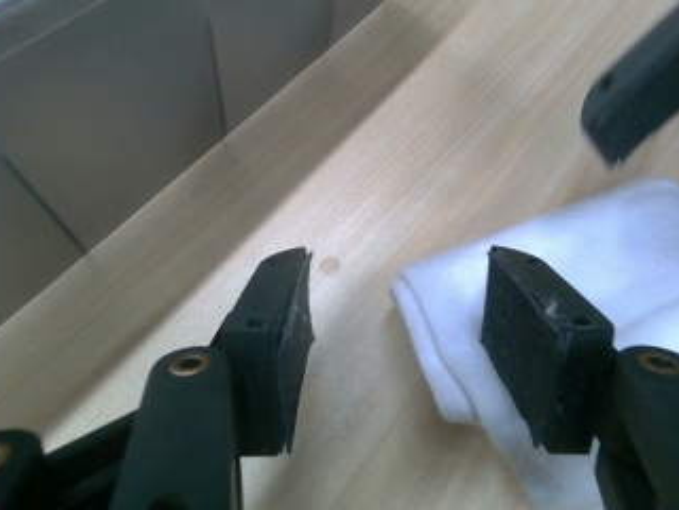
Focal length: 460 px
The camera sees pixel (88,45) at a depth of 94 mm.
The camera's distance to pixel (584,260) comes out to 108 mm.
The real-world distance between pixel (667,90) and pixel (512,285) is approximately 68 mm.
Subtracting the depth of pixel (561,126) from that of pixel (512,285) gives -99 mm.
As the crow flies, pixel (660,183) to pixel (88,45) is 145 mm.
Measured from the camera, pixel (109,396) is 123 mm away.
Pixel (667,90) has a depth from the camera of 106 mm.
